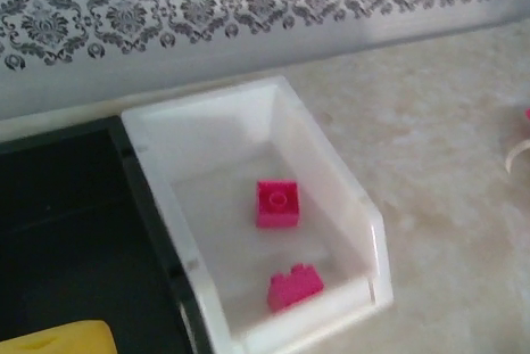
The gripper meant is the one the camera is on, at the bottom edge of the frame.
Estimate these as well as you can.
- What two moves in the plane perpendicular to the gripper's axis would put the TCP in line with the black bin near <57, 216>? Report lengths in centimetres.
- left: 20.3 cm, then down: 9.1 cm
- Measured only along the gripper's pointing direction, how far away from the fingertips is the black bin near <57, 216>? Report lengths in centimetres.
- 20.9 cm
